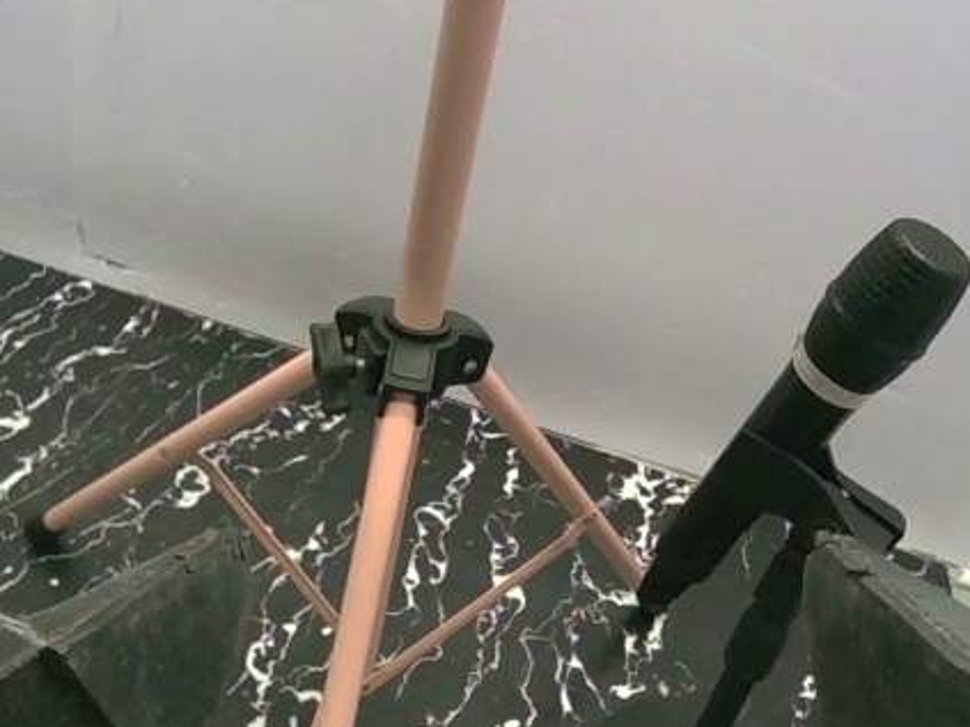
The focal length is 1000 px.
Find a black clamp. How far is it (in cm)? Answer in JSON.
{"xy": [377, 358], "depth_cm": 37.6}
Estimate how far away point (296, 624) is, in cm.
58.3
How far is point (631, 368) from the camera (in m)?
0.78
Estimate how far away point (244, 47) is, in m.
0.70
